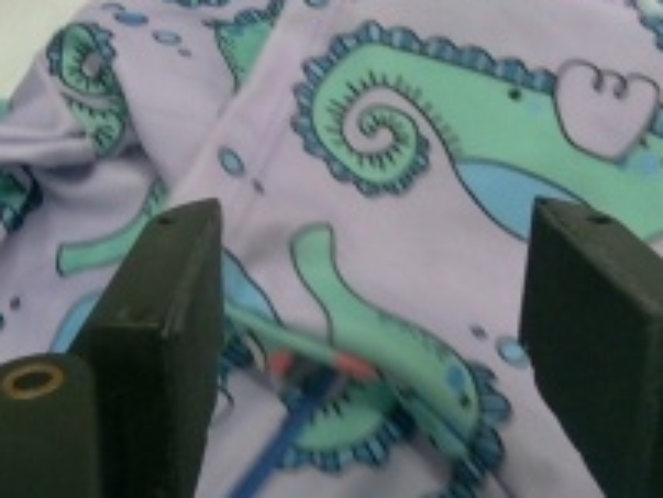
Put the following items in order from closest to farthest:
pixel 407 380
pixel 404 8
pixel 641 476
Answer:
pixel 641 476
pixel 407 380
pixel 404 8

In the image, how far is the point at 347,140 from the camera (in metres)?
0.16

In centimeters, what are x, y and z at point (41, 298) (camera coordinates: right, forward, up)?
(-6.7, 16.3, -1.1)

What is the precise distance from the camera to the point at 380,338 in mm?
137

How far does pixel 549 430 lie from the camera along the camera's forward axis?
13.1 cm

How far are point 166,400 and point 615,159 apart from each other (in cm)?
12.5

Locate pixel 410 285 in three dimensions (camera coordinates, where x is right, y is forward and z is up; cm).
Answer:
(1.6, 14.8, -0.7)

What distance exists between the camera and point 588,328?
85mm

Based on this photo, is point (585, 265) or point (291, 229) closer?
point (585, 265)

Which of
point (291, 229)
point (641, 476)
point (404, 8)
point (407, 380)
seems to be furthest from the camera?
point (404, 8)

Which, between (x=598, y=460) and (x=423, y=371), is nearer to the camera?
(x=598, y=460)

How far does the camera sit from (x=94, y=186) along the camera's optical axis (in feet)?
0.56

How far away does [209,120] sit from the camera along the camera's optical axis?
0.17m

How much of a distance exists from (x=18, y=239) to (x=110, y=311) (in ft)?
0.36

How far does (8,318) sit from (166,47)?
76 millimetres

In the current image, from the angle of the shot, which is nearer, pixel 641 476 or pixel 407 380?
pixel 641 476

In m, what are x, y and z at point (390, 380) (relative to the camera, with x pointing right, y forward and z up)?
(0.011, 0.135, -0.024)

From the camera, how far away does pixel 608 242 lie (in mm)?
88

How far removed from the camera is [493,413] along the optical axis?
130 millimetres

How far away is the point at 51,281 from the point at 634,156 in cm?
13.6

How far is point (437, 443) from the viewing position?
0.13m

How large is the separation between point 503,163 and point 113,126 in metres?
0.09

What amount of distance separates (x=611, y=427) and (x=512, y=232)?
0.260 feet
